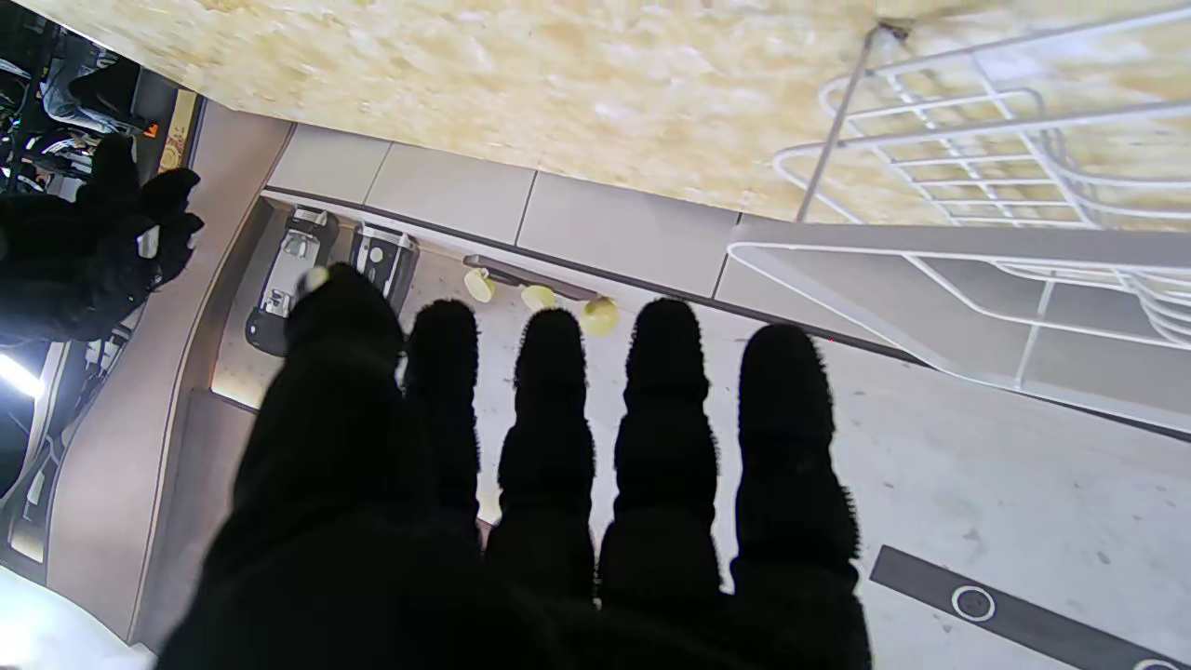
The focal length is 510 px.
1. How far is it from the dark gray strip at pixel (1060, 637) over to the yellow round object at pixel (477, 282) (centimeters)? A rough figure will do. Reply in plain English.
~65 centimeters
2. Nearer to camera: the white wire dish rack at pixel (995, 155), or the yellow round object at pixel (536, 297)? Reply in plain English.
Pretty sure it's the white wire dish rack.
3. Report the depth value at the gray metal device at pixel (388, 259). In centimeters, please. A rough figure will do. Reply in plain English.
66 centimeters, roughly.
